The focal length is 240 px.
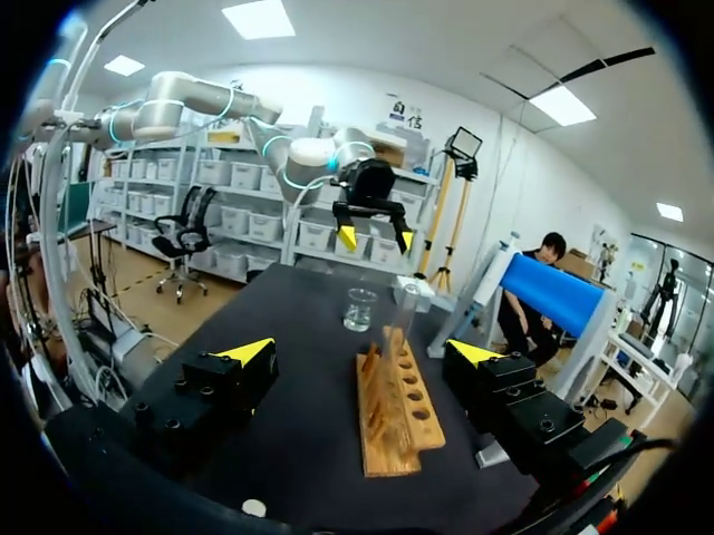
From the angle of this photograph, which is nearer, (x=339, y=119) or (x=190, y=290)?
(x=190, y=290)

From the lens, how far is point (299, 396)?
11.67 inches

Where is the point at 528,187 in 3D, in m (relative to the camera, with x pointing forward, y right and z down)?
(2.360, 2.135, -0.932)

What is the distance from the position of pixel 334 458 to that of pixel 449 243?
249.8 centimetres

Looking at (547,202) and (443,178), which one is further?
(547,202)

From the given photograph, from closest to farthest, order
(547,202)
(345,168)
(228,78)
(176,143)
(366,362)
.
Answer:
(366,362) → (345,168) → (176,143) → (228,78) → (547,202)

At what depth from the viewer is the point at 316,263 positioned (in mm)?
2250

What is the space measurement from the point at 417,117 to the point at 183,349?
2.708 m

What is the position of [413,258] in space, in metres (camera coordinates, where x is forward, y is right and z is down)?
(2.426, 0.541, -0.027)

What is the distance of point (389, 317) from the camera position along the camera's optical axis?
0.628 m

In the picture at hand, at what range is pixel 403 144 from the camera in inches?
74.19

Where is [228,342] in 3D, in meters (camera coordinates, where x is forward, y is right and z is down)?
(0.360, -0.242, 0.150)

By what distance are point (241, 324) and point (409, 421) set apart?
376 mm

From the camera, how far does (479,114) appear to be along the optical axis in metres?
2.151

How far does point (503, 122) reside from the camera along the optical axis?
2.162 metres

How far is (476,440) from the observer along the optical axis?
24.4 cm

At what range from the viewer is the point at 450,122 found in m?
2.189

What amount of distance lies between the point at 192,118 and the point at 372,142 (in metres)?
1.917

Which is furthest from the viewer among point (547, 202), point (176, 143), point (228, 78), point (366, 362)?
point (547, 202)

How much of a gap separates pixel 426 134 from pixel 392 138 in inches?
25.37

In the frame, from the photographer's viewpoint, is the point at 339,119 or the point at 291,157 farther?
the point at 339,119

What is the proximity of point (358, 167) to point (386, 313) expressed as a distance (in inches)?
15.95

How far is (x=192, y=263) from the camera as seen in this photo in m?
2.025
